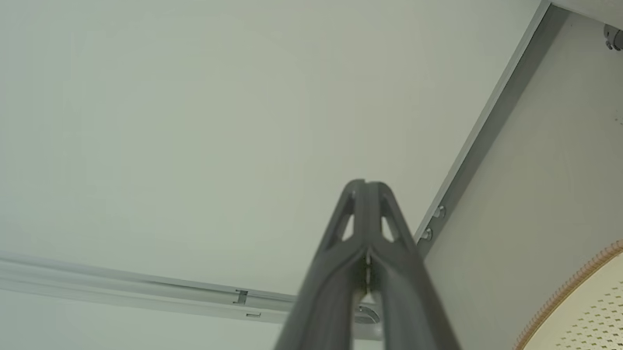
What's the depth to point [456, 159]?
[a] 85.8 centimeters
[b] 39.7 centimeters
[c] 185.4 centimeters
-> [a] 85.8 centimeters
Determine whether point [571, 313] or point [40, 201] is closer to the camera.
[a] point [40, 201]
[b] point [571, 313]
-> [b] point [571, 313]
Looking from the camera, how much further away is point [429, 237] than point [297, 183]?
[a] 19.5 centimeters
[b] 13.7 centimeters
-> [b] 13.7 centimeters
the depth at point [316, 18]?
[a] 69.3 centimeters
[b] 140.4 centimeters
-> [a] 69.3 centimeters
